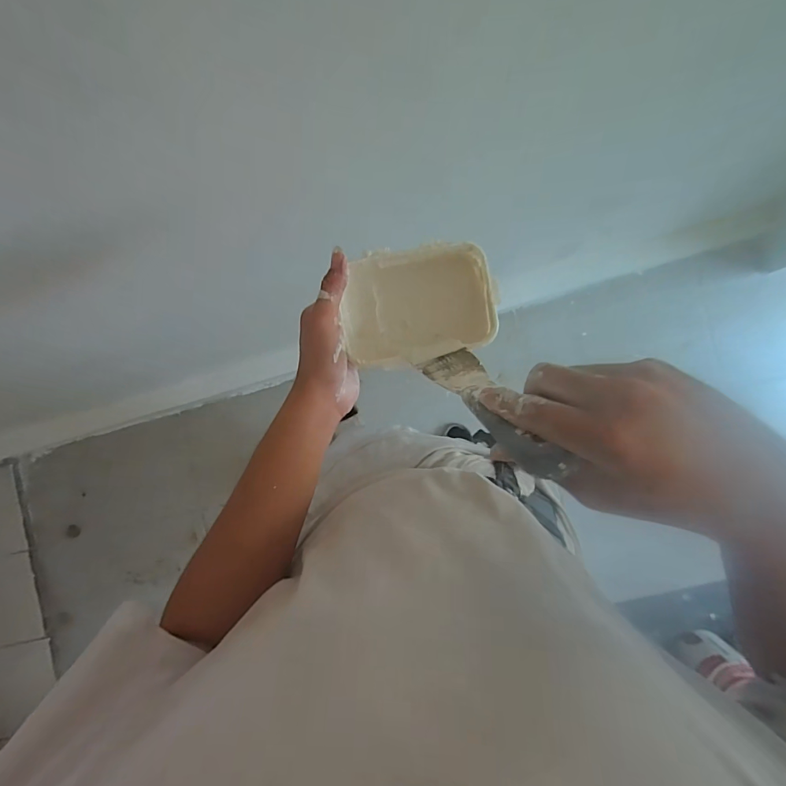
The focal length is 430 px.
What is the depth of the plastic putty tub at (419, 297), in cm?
40.1
